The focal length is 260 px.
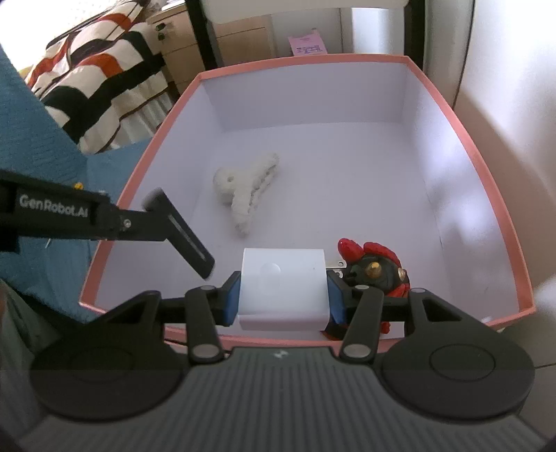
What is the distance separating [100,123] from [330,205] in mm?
680

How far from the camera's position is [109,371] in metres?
0.042

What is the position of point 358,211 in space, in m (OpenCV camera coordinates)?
(0.086, -0.008, 0.285)

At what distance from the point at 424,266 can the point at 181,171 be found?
0.950ft

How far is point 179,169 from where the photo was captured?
276 mm

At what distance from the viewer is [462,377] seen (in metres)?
0.039

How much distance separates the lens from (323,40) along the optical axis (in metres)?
1.120

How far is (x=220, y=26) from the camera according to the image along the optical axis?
2.305 feet

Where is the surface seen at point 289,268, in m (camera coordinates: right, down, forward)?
(0.003, 0.026, 0.135)

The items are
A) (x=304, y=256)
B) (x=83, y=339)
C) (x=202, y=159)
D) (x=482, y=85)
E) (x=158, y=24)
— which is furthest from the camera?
(x=158, y=24)

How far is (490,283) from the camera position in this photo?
14.3 cm

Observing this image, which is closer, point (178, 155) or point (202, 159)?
point (178, 155)

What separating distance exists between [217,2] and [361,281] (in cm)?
38.8

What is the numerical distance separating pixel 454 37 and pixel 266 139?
319 mm

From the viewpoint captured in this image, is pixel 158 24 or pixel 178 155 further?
pixel 158 24

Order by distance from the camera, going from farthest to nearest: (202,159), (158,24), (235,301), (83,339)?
(158,24), (202,159), (235,301), (83,339)

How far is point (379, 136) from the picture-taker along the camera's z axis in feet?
1.145

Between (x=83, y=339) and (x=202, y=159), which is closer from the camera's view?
(x=83, y=339)

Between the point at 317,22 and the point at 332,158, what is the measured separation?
1160mm

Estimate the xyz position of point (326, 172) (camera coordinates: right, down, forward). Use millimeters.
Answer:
(57, -61, 327)

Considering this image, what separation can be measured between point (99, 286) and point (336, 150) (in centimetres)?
32.4

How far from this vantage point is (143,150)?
44.4 cm

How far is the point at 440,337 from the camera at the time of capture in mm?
55
